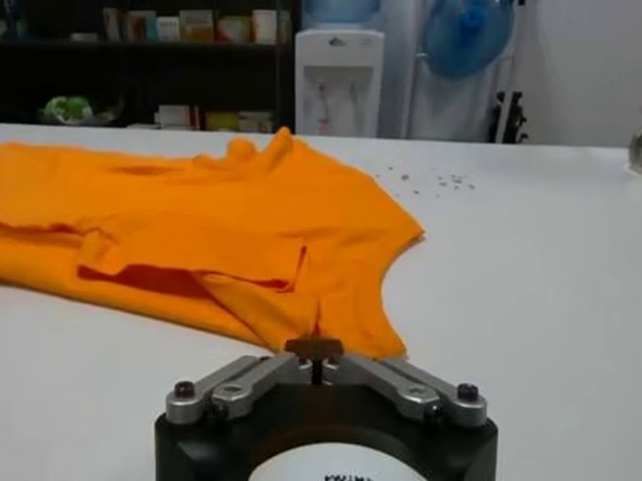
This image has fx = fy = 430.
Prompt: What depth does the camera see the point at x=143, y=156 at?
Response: From the viewpoint of this photo, the point at x=143, y=156 is 20.4in away.

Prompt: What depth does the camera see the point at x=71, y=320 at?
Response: From the viewpoint of this photo, the point at x=71, y=320 is 9.9in away.

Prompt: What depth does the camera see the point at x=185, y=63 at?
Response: From the viewpoint of this photo, the point at x=185, y=63 is 73.3in away.

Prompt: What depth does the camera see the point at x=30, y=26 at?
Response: From the viewpoint of this photo, the point at x=30, y=26 is 70.2in away.

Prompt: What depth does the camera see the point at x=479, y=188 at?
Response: From the viewpoint of this photo, the point at x=479, y=188 is 18.0in away.

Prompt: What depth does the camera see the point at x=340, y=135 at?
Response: From the viewpoint of this photo, the point at x=340, y=135 is 62.2in away.

